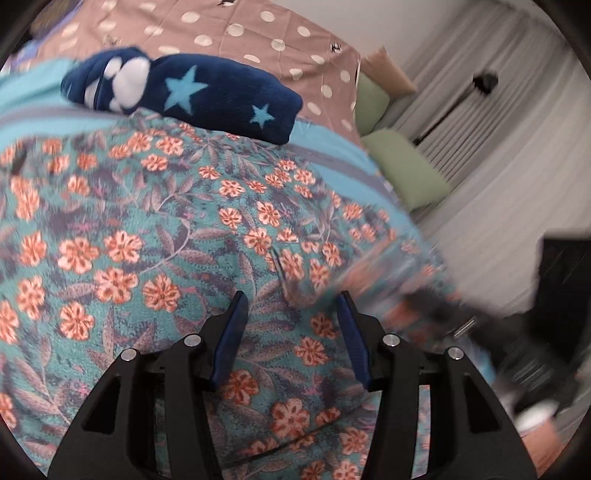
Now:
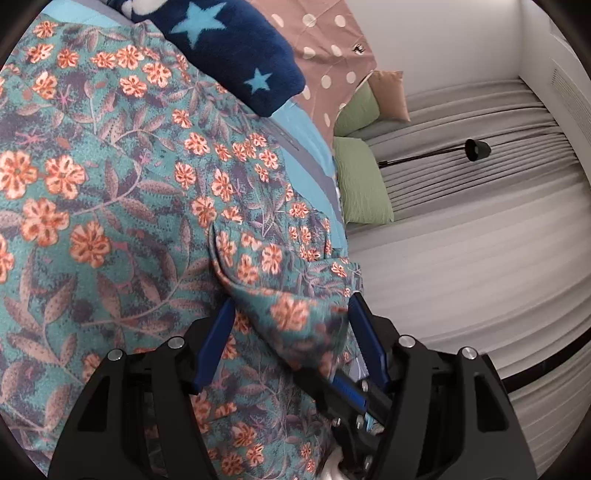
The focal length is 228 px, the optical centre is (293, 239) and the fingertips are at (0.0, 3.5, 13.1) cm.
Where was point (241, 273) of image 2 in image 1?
[315, 276]
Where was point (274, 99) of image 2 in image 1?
[283, 124]
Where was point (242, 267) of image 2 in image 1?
[314, 271]
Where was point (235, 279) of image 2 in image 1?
[309, 287]
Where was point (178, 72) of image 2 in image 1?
[188, 138]
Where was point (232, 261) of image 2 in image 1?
[303, 271]
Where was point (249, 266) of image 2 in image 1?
[319, 267]
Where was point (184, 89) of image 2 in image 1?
[199, 149]
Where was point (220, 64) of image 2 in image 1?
[221, 116]
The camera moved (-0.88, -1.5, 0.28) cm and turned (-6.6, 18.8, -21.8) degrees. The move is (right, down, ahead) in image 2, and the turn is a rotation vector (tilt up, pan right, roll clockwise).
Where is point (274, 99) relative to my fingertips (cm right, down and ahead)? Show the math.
Match in image 1: (283, 124)
Lens distortion: too large to triangulate
Estimated depth ~ 20.3 cm
Right of the camera ~ -2.0 cm
Down from the camera ~ -14.5 cm
Offset = (right, down, depth) - fingertips = (-2.0, -14.5, 20.3) - (0.0, 3.5, 13.1) = (-2.0, -18.0, 7.2) cm
Would the fingertips close on that exact spot? no
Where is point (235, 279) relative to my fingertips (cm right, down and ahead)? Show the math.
Match in image 1: (309, 287)
Lens distortion: small
With the camera's turn undone = (309, 287) rotated by (6.6, -18.8, 21.8) degrees = (220, 250)
Shift in y = 250 - 279 = -29 px
Pixels from centre = 250 - 239 = 11 px
Depth = (focal length * move down - pixels from centre * move ahead) / shift = (228 * (-1.5) - 11 * 0.28) / (-29) = (-342 - 3.08) / (-29) = -345.08 / (-29) = 11.9 cm
Right of the camera ~ -3.2 cm
Down from the camera ~ 2.1 cm
Offset = (right, down, depth) - fingertips = (-3.2, 2.1, 11.9) - (0.0, 3.5, 13.1) = (-3.2, -1.4, -1.2) cm
Would the fingertips close on that exact spot? maybe
